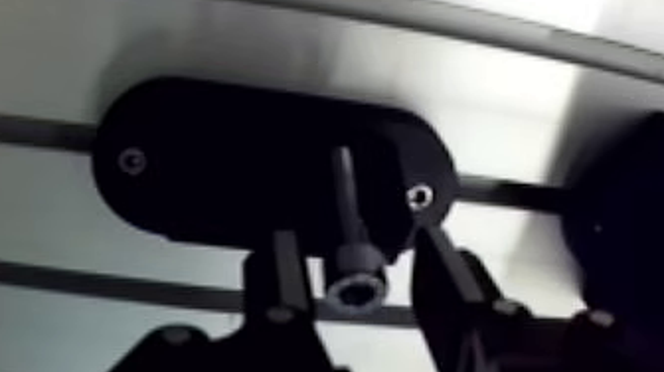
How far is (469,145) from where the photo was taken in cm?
22.7

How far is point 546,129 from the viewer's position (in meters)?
0.228

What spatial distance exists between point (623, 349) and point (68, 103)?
154mm

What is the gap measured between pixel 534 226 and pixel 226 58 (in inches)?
4.50

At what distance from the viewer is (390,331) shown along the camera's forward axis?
0.836 feet

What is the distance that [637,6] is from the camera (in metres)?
0.213

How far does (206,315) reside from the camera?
0.241 m

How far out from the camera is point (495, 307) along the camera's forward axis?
0.145 m

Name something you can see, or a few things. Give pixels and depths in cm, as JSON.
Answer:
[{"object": "screwed black plate", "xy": [204, 153], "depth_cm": 20.2}]

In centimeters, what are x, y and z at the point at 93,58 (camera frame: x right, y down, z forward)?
(-6.4, -3.5, 19.6)

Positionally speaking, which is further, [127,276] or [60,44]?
[127,276]

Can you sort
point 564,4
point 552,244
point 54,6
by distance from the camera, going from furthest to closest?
point 552,244 → point 564,4 → point 54,6

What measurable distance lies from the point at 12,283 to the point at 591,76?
0.633ft

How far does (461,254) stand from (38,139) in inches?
4.88

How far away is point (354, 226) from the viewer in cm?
18.7

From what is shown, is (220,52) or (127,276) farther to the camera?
(127,276)

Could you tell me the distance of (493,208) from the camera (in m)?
0.238

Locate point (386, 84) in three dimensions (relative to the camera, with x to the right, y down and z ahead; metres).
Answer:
(0.016, -0.029, 0.213)
